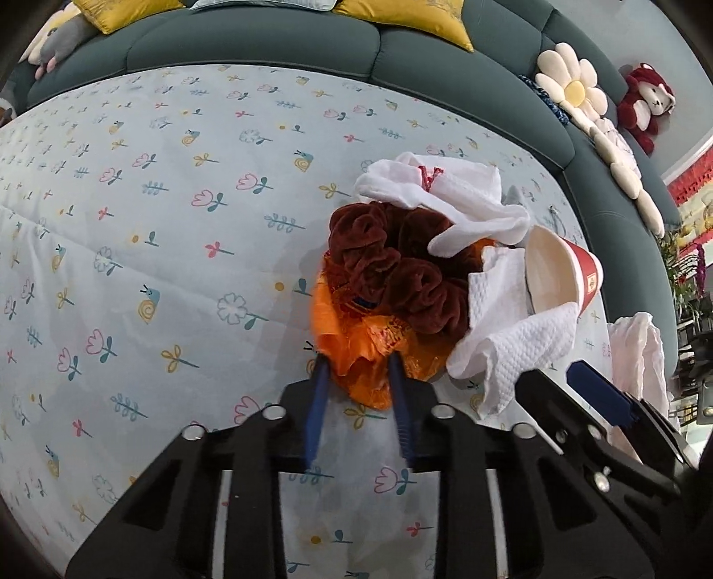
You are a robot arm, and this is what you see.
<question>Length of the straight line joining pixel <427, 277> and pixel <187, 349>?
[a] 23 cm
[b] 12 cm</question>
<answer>b</answer>
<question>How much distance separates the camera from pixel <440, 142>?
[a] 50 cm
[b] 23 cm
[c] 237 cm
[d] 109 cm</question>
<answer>b</answer>
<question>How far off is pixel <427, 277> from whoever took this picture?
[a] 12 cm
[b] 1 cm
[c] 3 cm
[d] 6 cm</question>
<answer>a</answer>
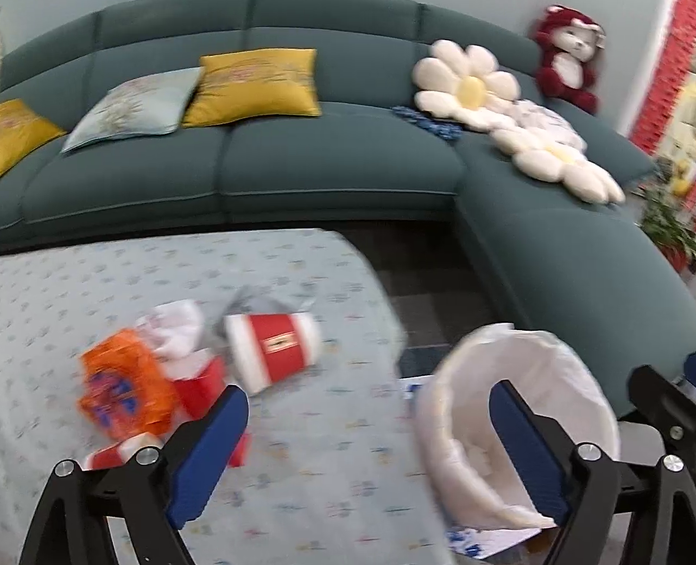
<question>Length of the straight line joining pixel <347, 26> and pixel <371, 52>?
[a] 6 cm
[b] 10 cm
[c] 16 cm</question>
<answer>c</answer>
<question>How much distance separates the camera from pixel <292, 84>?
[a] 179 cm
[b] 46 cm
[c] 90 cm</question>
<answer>c</answer>
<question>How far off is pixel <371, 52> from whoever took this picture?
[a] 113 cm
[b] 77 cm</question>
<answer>a</answer>
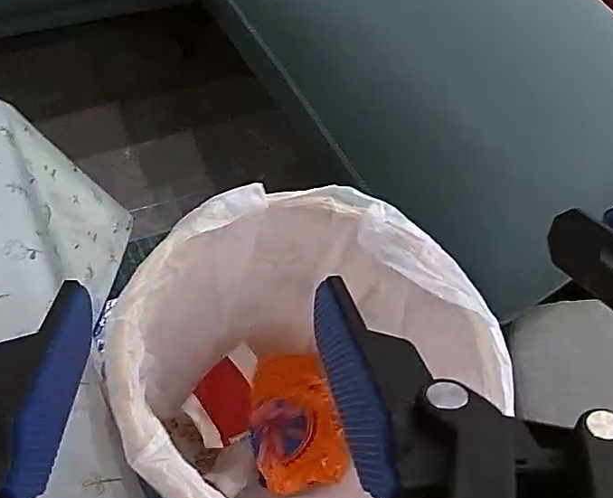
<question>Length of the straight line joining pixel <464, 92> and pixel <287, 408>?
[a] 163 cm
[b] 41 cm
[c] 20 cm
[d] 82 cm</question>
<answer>b</answer>
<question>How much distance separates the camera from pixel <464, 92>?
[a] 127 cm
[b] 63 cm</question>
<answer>b</answer>
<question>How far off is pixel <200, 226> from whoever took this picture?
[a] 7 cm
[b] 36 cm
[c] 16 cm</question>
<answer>b</answer>
